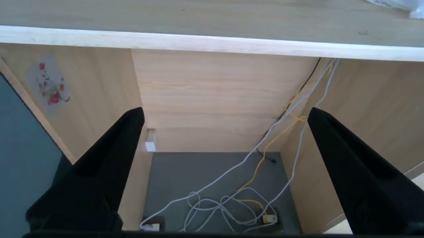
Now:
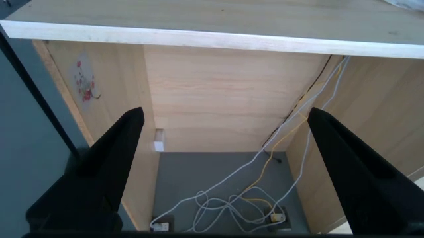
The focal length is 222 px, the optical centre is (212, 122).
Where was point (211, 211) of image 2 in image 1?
[202, 212]
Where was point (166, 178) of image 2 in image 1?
[158, 179]
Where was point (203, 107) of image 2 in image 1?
[193, 107]
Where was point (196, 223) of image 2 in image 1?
[187, 224]
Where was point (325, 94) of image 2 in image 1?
[317, 94]
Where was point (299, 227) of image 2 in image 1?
[292, 228]
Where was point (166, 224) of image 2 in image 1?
[157, 225]
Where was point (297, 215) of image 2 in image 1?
[289, 217]
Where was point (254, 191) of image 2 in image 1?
[247, 192]
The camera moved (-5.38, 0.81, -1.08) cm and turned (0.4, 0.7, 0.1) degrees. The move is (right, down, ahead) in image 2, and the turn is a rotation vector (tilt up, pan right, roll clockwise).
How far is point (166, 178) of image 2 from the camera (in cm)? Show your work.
Same point in image 1: (158, 179)
Lens distortion: small
Corrected for the turn = (158, 179) rotated by (-0.4, -0.7, -0.1) degrees = (155, 181)
Shift in x = 155 - 166 = -11 px
Pixels from centre = 155 - 212 = -57 px
Depth = (focal length × move right - pixels from centre × move ahead) / shift = (222 × (-5.38) - (-57) × (-1.08)) / (-11) = (-1194.36 - 61.56) / (-11) = -1255.92 / (-11) = 114.2 cm
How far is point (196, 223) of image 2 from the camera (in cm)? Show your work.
Same point in image 1: (187, 224)
Lens distortion: small
Corrected for the turn = (187, 224) rotated by (-0.4, -0.7, -0.1) degrees = (184, 226)
Shift in x = 184 - 196 = -12 px
Pixels from centre = 184 - 212 = -28 px
Depth = (focal length × move right - pixels from centre × move ahead) / shift = (222 × (-5.38) - (-28) × (-1.08)) / (-12) = (-1194.36 - 30.24) / (-12) = -1224.6 / (-12) = 102.0 cm
